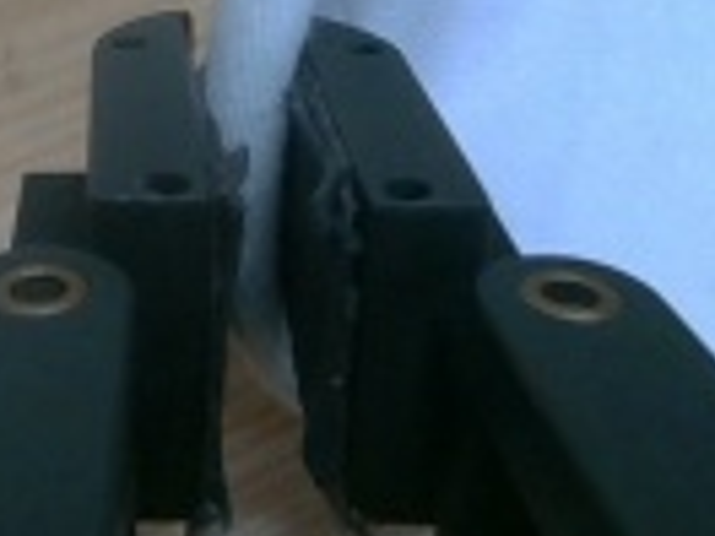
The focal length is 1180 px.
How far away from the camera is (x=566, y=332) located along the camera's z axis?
0.248 ft

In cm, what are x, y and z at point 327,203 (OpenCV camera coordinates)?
(-0.2, -0.5, 8.9)

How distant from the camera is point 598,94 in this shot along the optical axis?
0.427 ft

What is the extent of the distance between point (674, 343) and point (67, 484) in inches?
1.49

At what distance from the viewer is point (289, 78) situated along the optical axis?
0.344 ft

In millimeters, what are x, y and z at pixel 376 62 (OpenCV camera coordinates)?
(1, -18, 102)

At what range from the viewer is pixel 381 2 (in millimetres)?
129

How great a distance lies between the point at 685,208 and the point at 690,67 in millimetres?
19

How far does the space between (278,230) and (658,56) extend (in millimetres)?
55

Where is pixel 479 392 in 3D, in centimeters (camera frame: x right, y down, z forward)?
(0.7, 0.8, 7.8)

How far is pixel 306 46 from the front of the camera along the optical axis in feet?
0.35

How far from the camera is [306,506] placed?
0.12 meters

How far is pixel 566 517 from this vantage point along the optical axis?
67 mm

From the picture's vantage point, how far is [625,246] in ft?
0.40

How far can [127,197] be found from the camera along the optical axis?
7.9cm

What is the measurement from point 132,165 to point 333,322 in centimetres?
1.8

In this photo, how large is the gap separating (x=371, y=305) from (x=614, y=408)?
0.063 feet
